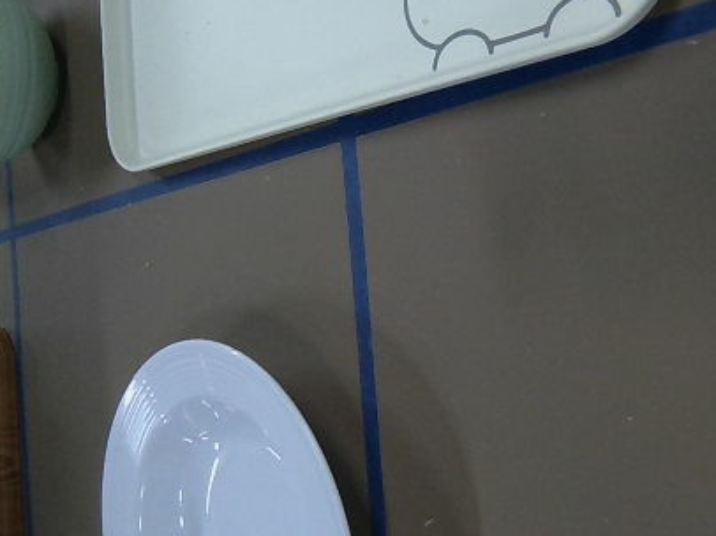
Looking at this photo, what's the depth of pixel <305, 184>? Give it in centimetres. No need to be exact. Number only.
41

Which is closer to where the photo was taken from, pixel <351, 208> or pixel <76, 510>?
pixel <351, 208>

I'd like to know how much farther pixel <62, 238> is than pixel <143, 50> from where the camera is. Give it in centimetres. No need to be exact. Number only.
10

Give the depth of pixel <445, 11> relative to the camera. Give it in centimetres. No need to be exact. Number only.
34

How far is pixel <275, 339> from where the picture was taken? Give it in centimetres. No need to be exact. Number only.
43

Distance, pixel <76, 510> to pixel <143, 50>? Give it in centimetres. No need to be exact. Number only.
33

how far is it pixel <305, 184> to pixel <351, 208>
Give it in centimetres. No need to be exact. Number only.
4

